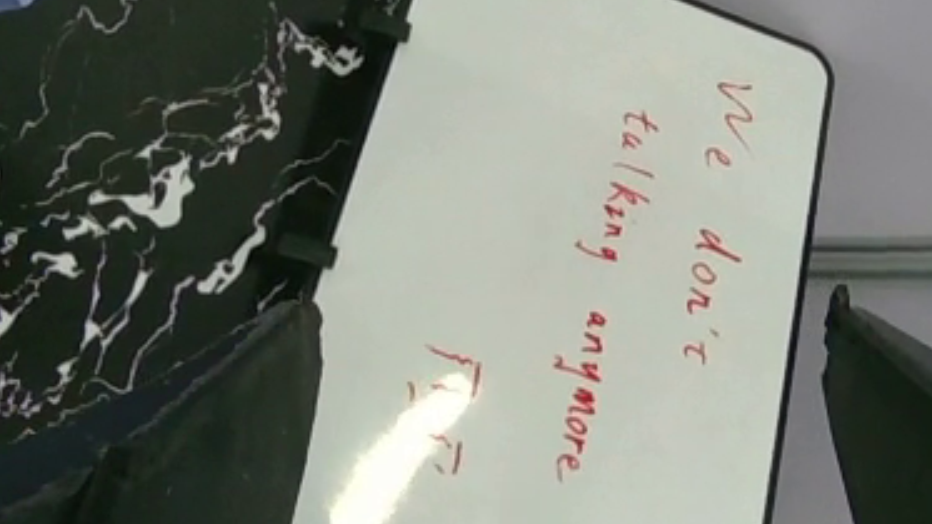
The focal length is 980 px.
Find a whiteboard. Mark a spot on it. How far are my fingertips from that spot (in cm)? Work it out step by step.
Where the fingertips would meet: pixel (565, 312), depth ~ 14.9 cm
Whiteboard: pixel (558, 298), depth ~ 58.3 cm
Ahead = object depth - fingertip depth = 58.3 - 14.9 = 43.4 cm
Right of the fingertips ~ -0.9 cm
Down from the fingertips ~ 4.8 cm
Total distance = sqrt(ahead**2 + right**2 + down**2) = sqrt(43.4**2 + (-0.9)**2 + 4.8**2) = 43.7 cm
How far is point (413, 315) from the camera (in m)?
0.553
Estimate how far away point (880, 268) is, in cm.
75.5
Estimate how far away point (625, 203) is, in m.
0.615
